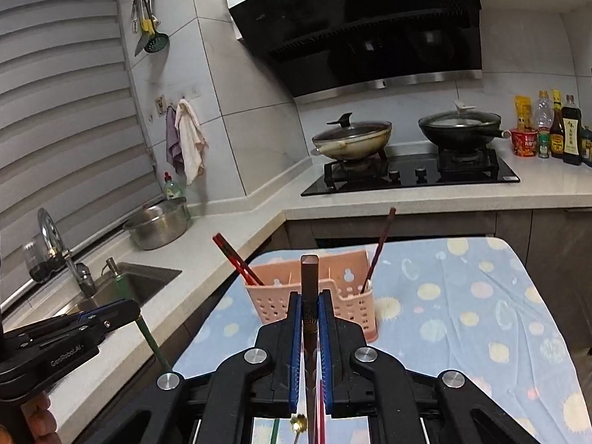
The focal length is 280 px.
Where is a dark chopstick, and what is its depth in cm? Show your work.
Position in the image: (391, 215)
Edges: (363, 292), (394, 207)
Size in the image = √((394 − 363)² + (292 − 207)²) = 90 px
Physical size ≈ 13.3 cm
Distance from the camera = focal length × physical size / size in the image = 280 × 13.3 / 90 = 41.4 cm
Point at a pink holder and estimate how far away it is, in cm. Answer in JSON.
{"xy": [343, 273], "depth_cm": 44.7}
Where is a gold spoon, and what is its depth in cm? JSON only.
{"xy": [298, 421], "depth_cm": 31.8}
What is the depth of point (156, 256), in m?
0.85
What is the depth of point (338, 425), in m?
0.31
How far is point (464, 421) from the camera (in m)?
0.05
